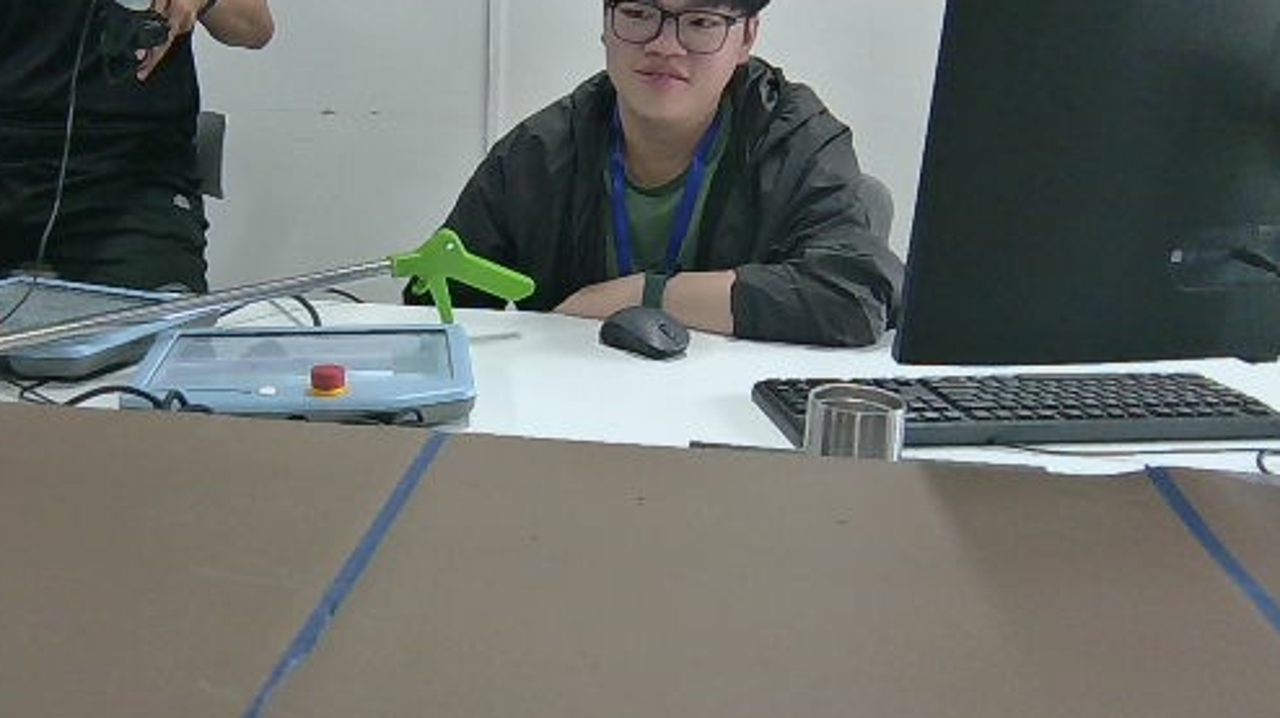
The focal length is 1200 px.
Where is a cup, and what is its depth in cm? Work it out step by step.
Pixel: (858, 421)
Endpoints: (808, 417), (903, 424)
Span in the image = √((903 - 808)² + (424 - 417)²) = 95 px
Physical span ≈ 5.5 cm
Depth = focal length · physical span / span in the image = 1200 · 5.5 / 95 = 69.5 cm
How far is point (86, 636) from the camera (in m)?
0.477
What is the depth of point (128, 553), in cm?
54.7
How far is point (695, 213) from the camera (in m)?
1.366
